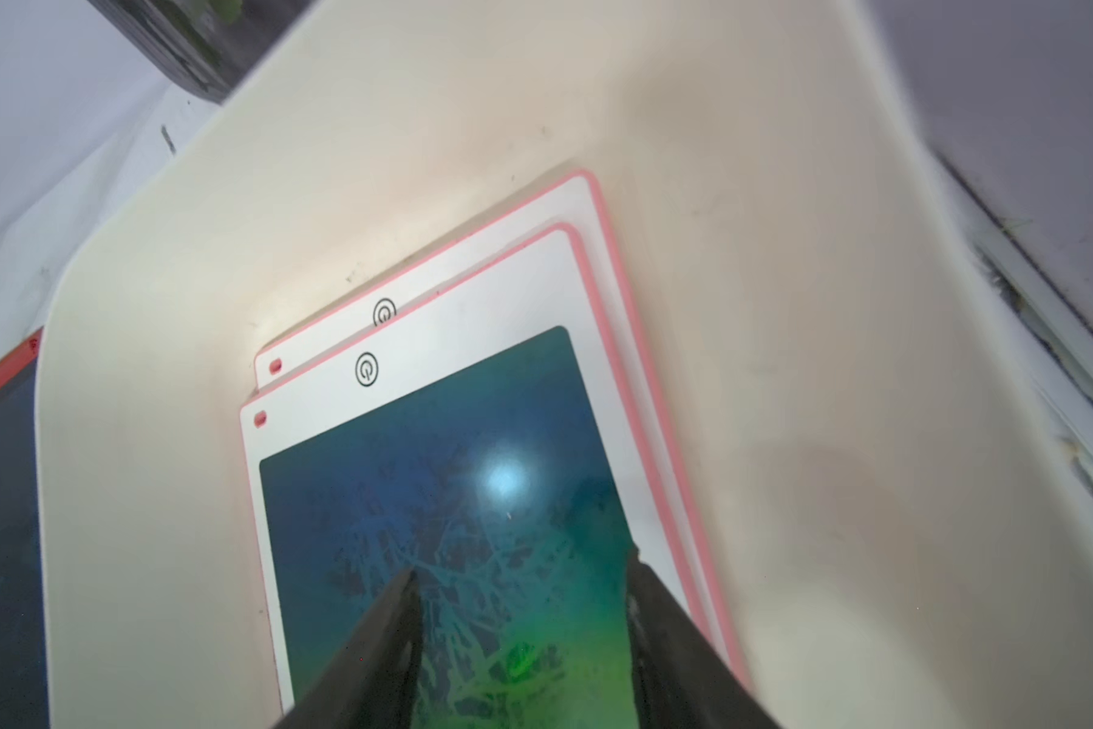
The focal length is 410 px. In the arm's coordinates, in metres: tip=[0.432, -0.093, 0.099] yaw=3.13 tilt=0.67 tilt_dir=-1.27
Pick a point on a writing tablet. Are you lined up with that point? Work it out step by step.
Writing tablet: at (447, 474)
Spot straight below the gripper: (557, 531)
Error right in the picture ≈ -0.043 m
Error up in the picture ≈ 0.019 m
Picture right, in the arm's axes = (cos(yaw), sin(yaw)) = (cos(3.13), sin(3.13)) = (-1.000, 0.012)
Picture up, in the arm's axes = (-sin(yaw), cos(yaw)) = (-0.012, -1.000)
Move = error right · picture right + error up · picture up = -0.043 · (-1.000, 0.012) + 0.019 · (-0.012, -1.000) = (0.043, -0.020) m
New position = tip + move = (0.432, -0.093) + (0.043, -0.020) = (0.475, -0.113) m
Length of the move = √(0.043² + (-0.020)²) = 0.047 m
Lined up (within 0.02 m)? 0.047 ≥ 0.02, so no
